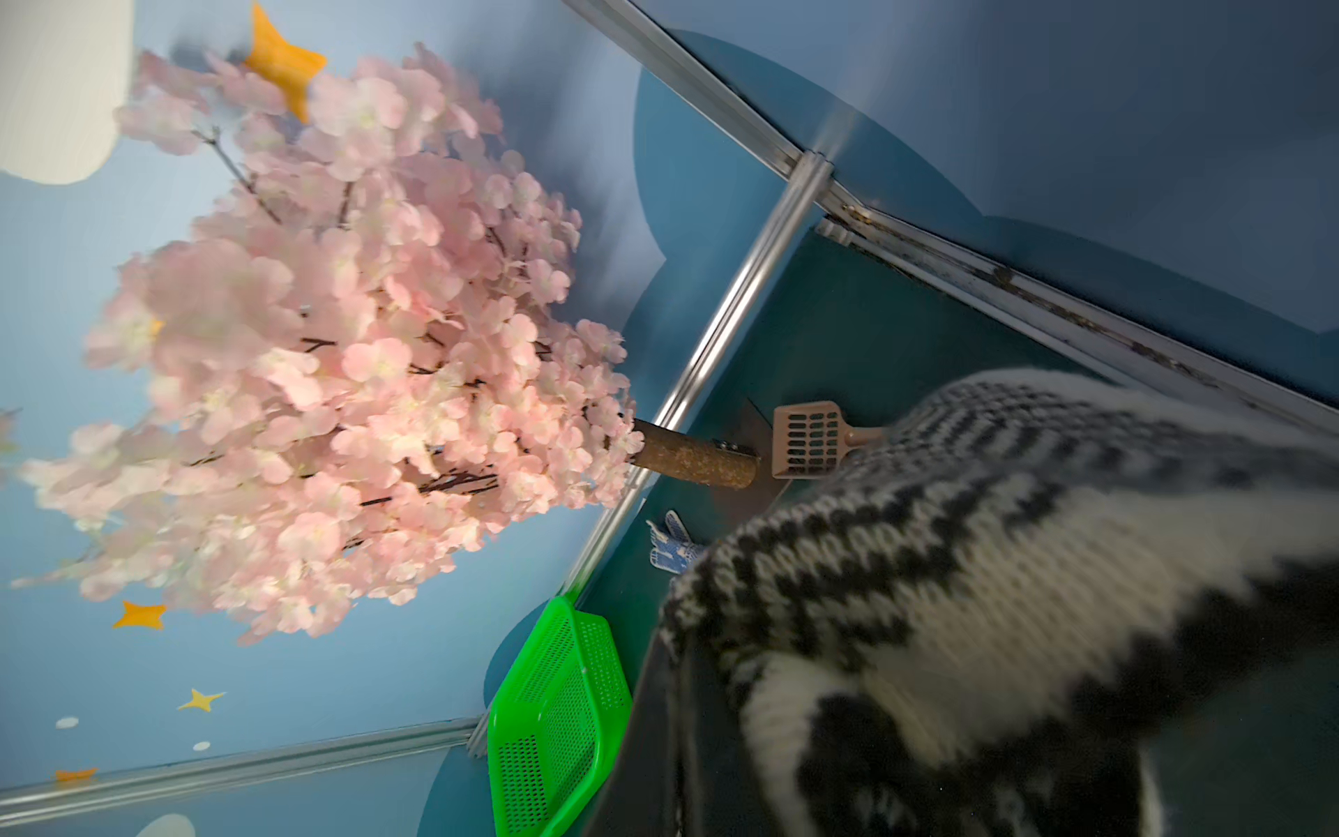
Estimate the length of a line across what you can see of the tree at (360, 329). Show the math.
Physical size ≈ 42.4 cm
Edges: (283, 633), (431, 53)
Size in pixels = √((431 − 283)² + (633 − 53)²) = 599 px
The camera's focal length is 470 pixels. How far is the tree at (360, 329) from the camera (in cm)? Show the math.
Depth = focal length × physical size ÷ size in pixels = 470 × 42.4 ÷ 599 = 33.3 cm
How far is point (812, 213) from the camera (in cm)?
66.8
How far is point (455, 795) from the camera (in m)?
0.968
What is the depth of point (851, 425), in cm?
56.4
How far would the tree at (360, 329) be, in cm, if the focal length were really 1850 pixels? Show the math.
Depth = focal length × physical size ÷ size in pixels = 1850 × 42.4 ÷ 599 = 131.0 cm
